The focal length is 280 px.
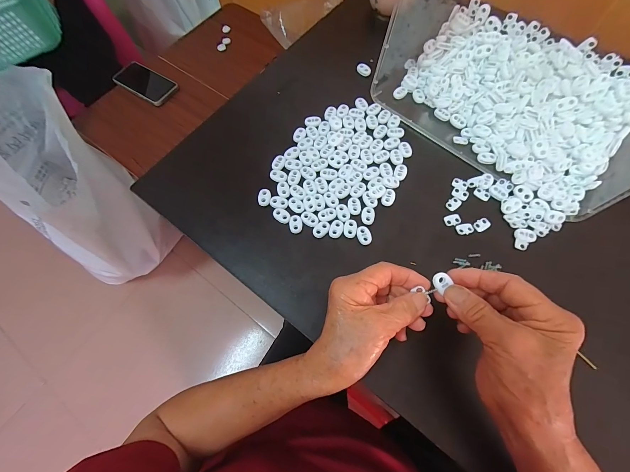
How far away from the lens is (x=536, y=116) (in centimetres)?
34.7

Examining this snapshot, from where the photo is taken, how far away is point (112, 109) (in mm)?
704

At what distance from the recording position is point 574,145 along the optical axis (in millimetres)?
335

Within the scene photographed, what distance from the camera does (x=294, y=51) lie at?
459 mm

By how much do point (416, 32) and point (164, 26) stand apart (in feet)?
4.06

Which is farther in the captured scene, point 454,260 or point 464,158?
point 464,158

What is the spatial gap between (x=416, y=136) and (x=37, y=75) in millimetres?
846

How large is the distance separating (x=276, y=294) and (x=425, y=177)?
0.761 ft

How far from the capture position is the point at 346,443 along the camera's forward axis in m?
0.34

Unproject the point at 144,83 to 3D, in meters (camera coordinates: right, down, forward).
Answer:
(-0.682, -0.612, 1.117)

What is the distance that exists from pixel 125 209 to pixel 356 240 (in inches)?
28.77

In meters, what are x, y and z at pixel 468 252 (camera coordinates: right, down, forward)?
(0.174, 0.019, 0.319)

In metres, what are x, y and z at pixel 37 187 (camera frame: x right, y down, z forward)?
(-0.856, -0.150, 0.851)

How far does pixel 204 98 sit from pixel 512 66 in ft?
2.16

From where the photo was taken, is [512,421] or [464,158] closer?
[512,421]

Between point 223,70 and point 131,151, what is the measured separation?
0.33 meters

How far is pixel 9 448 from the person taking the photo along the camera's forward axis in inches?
41.94

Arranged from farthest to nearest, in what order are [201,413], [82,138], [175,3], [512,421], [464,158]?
[175,3] → [82,138] → [464,158] → [201,413] → [512,421]

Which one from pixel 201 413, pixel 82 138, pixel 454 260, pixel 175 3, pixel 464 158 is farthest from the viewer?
pixel 175 3

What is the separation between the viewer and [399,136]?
1.226ft

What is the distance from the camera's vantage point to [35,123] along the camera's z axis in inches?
30.38

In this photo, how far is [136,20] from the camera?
116.7 centimetres

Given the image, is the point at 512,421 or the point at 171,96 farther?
the point at 171,96
